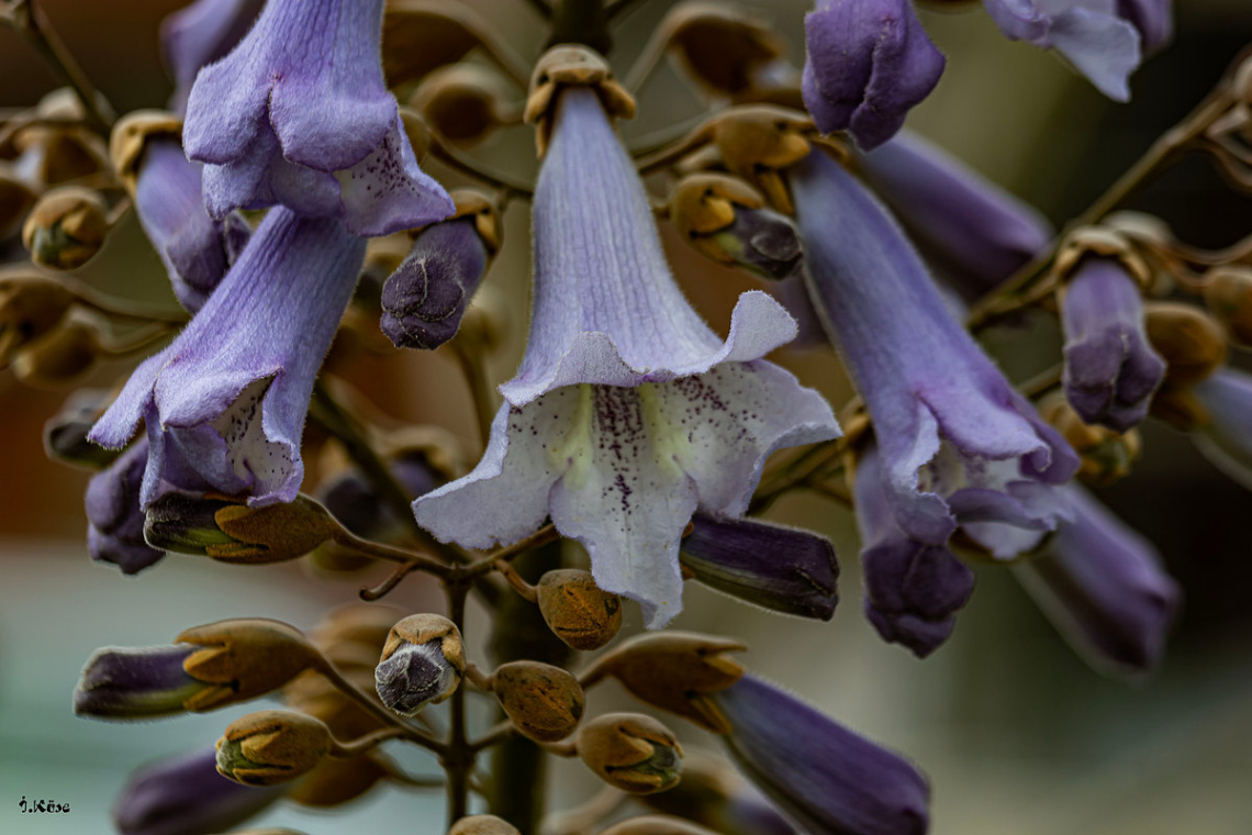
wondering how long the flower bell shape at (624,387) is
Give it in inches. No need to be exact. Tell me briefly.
2 inches, roughly.
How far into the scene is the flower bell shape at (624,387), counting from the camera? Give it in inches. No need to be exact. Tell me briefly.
Roughly 8 inches.
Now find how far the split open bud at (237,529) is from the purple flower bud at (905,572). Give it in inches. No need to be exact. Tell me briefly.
It comes to 3 inches.
